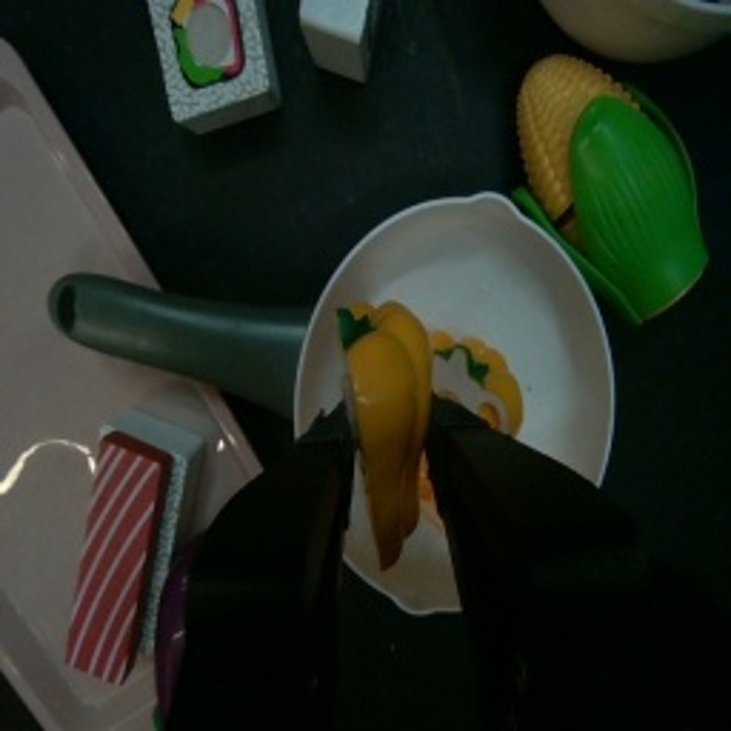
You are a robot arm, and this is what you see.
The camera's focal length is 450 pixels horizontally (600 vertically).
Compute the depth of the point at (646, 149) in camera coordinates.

145 millimeters

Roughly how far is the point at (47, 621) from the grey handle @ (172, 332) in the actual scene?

127 millimeters

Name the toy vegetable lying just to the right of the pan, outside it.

A toy corn cob

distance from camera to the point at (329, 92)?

180 millimeters

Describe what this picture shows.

A black gripper holds a piece of a yellow toy pepper over a white pan, with toy corn, toy sushi and a pale pink tray around it.

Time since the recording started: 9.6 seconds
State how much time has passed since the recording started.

9.6 seconds have passed since the recording started.

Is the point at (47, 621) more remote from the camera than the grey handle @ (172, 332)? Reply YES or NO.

YES

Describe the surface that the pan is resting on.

The pan is on a dark, nearly black surface.

